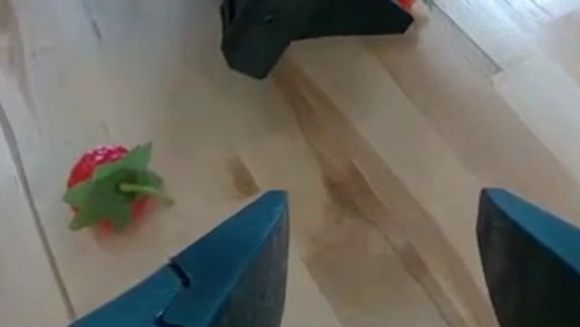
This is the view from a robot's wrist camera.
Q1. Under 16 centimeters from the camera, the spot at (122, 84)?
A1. Nope

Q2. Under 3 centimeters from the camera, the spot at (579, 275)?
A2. Nope

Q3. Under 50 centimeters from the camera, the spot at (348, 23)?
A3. Yep

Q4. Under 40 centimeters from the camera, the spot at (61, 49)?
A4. Yep

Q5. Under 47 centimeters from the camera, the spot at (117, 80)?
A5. Yep

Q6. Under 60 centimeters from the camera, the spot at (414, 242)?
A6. Yep

